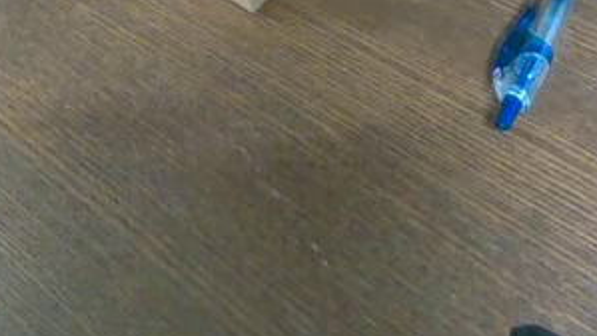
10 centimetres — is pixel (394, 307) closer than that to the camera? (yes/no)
No
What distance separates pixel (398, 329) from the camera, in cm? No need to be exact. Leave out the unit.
19
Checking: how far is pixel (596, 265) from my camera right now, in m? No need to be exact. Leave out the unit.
0.20
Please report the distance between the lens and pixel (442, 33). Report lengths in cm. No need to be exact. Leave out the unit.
24
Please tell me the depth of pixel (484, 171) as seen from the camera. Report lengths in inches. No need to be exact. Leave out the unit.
8
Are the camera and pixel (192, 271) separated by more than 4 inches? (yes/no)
Yes
